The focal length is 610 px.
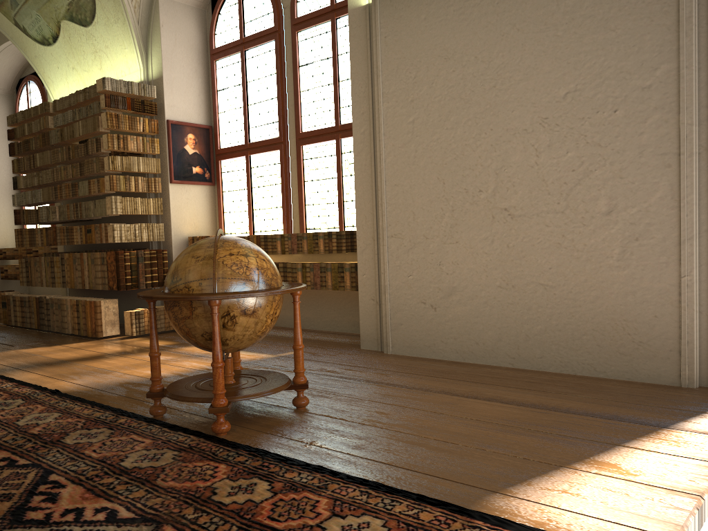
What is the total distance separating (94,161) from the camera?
9.28 metres

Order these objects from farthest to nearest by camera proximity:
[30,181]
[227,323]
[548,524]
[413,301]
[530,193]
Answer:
[30,181]
[413,301]
[530,193]
[227,323]
[548,524]

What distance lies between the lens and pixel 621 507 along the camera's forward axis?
291 cm

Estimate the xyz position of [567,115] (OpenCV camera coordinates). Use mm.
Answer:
(1922, -1466, 5525)

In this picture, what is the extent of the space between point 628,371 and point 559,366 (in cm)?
61

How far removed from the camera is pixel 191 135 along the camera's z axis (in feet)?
33.0

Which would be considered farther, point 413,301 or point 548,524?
point 413,301

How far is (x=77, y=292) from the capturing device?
38.7 ft

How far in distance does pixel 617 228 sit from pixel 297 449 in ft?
11.0

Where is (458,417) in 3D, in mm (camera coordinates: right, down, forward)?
(757, 1015, 4461)

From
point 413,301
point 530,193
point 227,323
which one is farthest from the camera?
point 413,301

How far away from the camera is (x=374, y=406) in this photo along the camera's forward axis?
4.85 meters

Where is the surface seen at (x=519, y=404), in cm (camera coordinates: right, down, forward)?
(128, 98, 474)

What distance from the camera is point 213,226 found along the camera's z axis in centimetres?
1041

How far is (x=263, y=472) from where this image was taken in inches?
136

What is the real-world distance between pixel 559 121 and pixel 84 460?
4.71 m

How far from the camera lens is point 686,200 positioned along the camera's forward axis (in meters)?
4.96

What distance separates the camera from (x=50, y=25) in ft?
35.0

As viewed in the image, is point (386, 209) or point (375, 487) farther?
point (386, 209)

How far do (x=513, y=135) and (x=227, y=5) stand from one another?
20.2 ft

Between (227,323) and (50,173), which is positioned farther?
(50,173)

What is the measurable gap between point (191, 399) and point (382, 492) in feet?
5.95

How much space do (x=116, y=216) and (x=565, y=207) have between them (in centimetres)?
792
